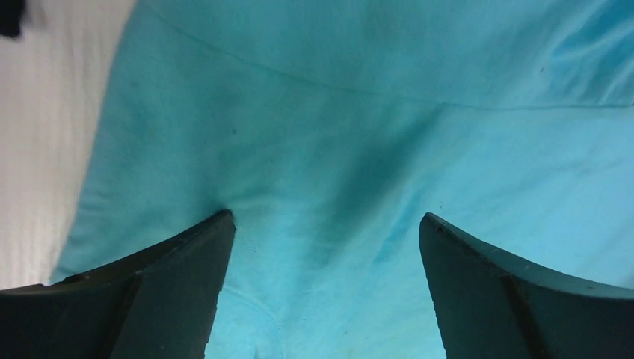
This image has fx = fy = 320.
**For point column 528, row 183 and point column 484, row 268, how much farther from the camera is the first, in cm? No need to be exact. Format: JSON**
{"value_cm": 10}

**How far back from the lens is point column 0, row 101, in cm? No need to be exact. Format: JSON**
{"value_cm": 11}

**Say the depth of the cloth at column 329, row 172. (in cm) No need to be exact. Format: JSON**
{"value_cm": 15}

**which is nearer, point column 503, row 322 or point column 395, row 99
Format: JSON**
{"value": "point column 503, row 322"}

